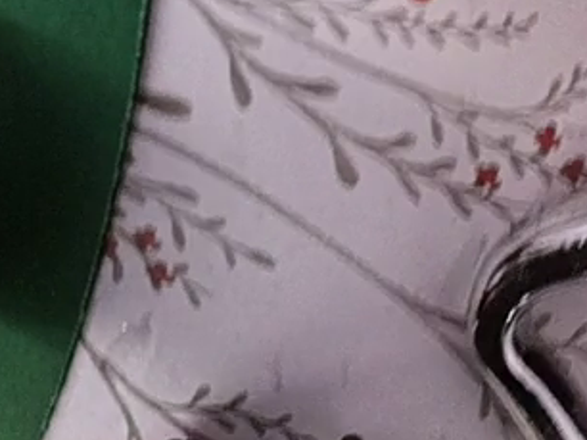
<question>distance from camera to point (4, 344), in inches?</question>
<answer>approximately 3.8 in</answer>
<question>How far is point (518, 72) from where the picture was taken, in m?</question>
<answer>approximately 0.083 m</answer>
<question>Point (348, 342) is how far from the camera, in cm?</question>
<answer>approximately 9.4 cm</answer>
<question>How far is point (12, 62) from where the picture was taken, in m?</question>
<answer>approximately 0.084 m</answer>
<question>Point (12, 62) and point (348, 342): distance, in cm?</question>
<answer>approximately 6.2 cm</answer>
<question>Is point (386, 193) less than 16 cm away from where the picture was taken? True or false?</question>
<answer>true</answer>
